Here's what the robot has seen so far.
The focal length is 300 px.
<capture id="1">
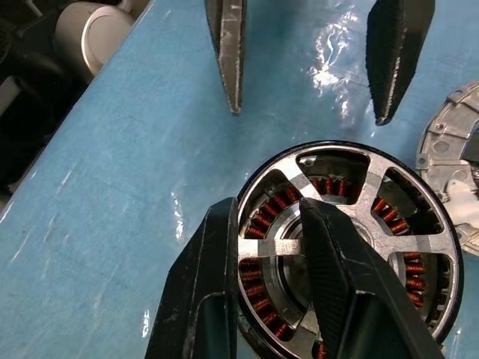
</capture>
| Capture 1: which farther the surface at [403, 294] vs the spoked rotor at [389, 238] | spoked rotor at [389, 238] |
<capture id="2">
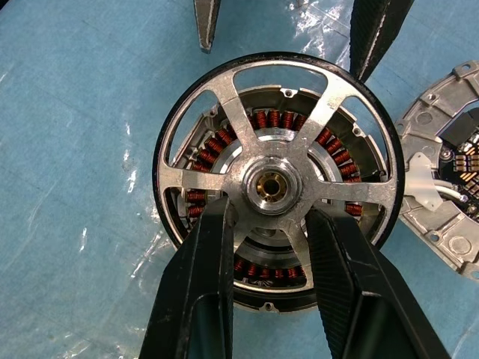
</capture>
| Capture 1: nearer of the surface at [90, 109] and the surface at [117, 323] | surface at [117, 323] |
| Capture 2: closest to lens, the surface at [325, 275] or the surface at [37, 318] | surface at [325, 275] |
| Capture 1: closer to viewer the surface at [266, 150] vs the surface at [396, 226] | surface at [396, 226] |
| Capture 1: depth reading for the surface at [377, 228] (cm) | 10 |
